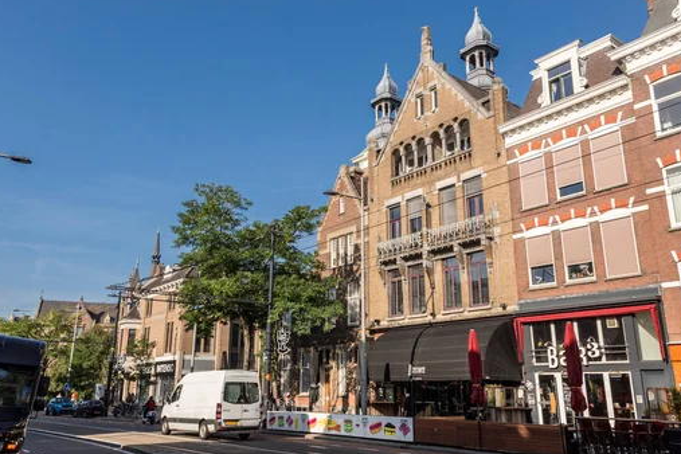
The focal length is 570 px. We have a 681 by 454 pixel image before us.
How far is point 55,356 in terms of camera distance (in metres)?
62.3

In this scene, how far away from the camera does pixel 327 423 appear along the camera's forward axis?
24802 mm

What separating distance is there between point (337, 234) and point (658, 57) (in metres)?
20.5

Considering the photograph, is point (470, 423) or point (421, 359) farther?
point (421, 359)

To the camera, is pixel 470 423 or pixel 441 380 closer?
pixel 470 423

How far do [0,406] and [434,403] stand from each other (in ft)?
69.7

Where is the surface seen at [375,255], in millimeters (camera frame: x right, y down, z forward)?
(2004, 1655, 32595)

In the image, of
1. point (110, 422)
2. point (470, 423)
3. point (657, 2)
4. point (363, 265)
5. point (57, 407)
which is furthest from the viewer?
point (57, 407)

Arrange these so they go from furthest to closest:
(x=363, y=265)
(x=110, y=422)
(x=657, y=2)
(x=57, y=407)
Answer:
1. (x=57, y=407)
2. (x=110, y=422)
3. (x=363, y=265)
4. (x=657, y=2)

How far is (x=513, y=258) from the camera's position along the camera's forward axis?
84.7 ft

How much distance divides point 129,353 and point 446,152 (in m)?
33.7

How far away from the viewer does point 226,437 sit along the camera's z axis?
2404cm

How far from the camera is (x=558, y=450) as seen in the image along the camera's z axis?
1646 cm

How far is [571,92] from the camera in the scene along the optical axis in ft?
83.4

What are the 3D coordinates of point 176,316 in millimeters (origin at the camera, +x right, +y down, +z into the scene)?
(-15497, 8437, 53336)

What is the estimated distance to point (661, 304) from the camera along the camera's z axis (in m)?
20.5

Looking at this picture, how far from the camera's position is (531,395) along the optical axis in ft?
78.0

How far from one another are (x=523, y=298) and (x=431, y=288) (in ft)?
16.6

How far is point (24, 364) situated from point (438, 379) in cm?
1862

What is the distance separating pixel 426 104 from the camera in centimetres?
3154

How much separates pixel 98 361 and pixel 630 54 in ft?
166

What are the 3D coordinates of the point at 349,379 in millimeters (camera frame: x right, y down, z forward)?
(538, 8783, 32748)

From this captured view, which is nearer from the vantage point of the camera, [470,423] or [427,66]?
[470,423]
